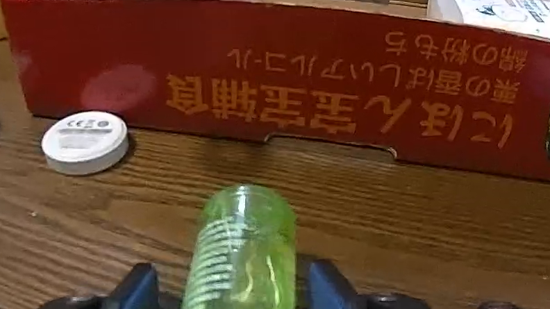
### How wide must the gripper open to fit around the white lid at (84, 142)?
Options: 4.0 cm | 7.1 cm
4.0 cm

